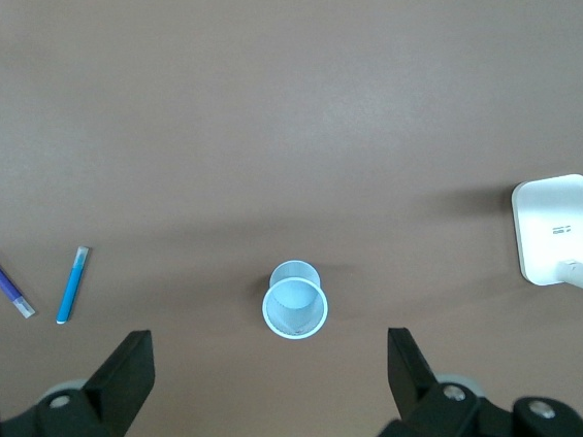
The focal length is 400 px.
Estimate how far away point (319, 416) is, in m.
0.669
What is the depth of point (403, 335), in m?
0.140
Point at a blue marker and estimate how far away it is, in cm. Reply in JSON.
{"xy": [72, 284], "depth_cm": 64.1}
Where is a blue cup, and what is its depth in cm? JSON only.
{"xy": [295, 305], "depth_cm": 63.8}
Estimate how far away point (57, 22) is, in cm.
61.7
